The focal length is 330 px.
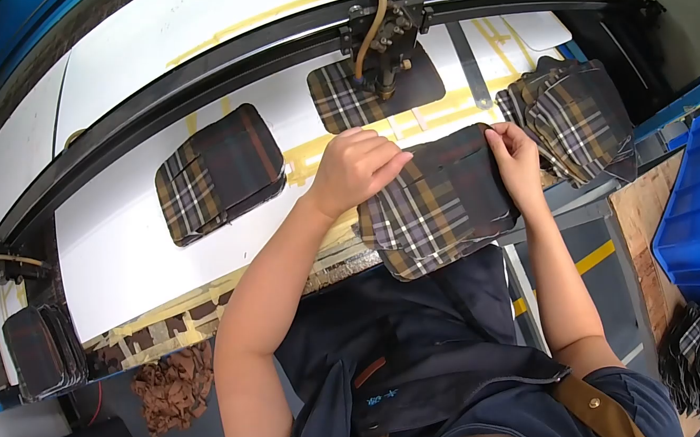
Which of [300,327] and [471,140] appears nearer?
[471,140]

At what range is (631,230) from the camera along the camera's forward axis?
0.44 meters

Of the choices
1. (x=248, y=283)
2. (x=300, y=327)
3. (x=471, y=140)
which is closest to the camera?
(x=248, y=283)

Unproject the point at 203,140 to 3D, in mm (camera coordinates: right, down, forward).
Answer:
(-221, -113, 435)

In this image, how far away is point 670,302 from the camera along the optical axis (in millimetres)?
398

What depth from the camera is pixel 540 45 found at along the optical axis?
47.3 cm

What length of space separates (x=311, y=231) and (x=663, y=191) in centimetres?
70.7

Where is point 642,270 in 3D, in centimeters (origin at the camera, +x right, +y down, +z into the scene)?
(54.4, 10.2, 41.8)

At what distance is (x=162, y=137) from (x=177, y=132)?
28 millimetres

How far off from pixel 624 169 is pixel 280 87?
60.8 centimetres

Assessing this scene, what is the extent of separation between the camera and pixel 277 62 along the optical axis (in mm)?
332

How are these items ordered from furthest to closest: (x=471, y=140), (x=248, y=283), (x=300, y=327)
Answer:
(x=300, y=327)
(x=471, y=140)
(x=248, y=283)

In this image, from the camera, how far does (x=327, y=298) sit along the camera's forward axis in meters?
0.69

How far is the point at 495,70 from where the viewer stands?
470 millimetres

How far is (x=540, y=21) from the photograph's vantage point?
0.47 metres

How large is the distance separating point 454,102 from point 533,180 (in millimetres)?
178

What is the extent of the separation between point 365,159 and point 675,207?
647mm

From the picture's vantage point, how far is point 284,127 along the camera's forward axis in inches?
18.22

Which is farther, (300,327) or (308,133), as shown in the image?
(300,327)

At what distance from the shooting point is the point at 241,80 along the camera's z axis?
1.093 feet

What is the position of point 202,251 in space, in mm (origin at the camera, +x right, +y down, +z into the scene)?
(-214, 46, 429)

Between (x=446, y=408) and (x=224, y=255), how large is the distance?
33.7 centimetres

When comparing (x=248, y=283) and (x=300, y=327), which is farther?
(x=300, y=327)
